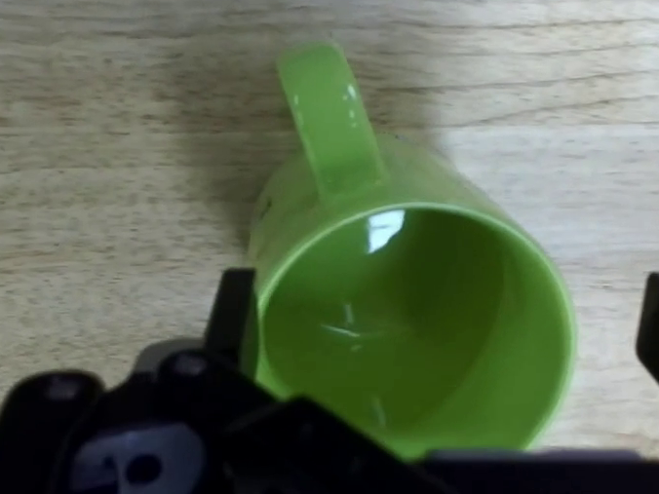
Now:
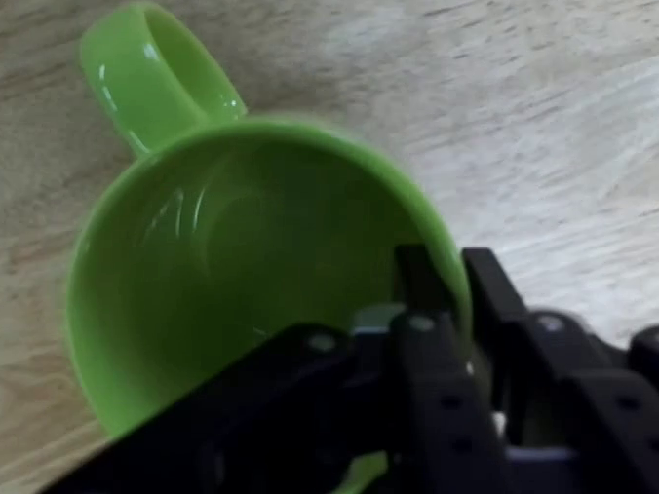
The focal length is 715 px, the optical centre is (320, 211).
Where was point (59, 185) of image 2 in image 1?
out of view
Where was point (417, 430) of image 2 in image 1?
on the gripper
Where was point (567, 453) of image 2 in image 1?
on the gripper
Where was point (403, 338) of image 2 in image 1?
on the gripper
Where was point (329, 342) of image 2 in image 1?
on the gripper
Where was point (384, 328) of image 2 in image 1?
on the gripper
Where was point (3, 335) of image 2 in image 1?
out of view
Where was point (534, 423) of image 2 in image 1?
on the gripper
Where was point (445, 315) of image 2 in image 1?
on the gripper
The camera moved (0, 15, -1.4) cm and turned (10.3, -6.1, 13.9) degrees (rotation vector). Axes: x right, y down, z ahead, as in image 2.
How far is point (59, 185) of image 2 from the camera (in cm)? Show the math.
Match in image 1: out of view, so can't triangulate
Estimated depth ≈ 27.9 cm
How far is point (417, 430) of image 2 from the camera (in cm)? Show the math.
Match in image 1: it moves with the camera, so can't triangulate
Estimated depth ≈ 9.2 cm
